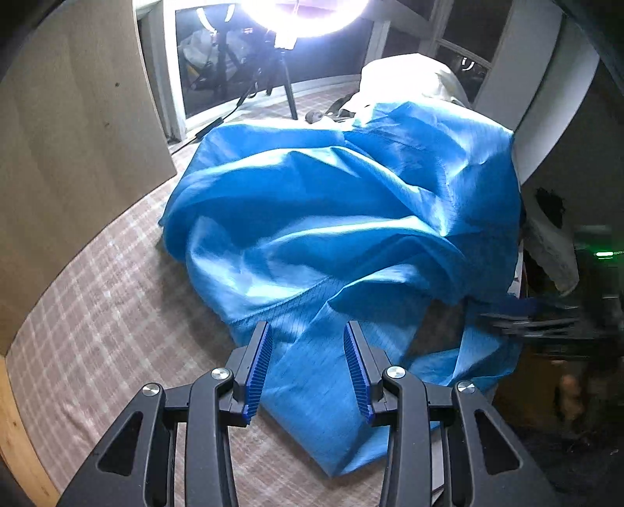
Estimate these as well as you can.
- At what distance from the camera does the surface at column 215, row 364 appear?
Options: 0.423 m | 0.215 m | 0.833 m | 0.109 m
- 0.215 m
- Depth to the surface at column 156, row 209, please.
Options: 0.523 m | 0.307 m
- 0.307 m
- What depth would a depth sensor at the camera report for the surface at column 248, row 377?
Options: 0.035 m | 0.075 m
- 0.075 m
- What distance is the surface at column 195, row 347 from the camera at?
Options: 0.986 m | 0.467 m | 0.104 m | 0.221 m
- 0.221 m
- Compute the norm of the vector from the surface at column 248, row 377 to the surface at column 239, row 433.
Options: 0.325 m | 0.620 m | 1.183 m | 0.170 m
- 0.170 m
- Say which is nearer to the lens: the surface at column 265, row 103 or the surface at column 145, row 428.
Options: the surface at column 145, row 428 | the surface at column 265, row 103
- the surface at column 145, row 428
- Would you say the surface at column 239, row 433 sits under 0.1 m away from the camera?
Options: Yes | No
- No
